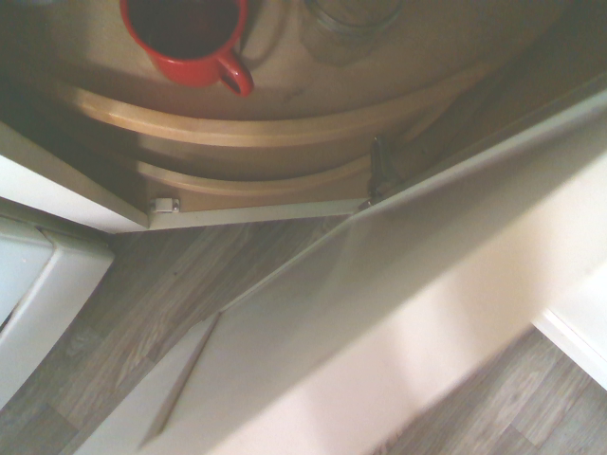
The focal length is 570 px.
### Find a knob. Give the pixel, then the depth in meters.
Not in this picture

### Let me know the depth of pixel (477,401).
0.936 meters

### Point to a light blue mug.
No light blue mug in this image

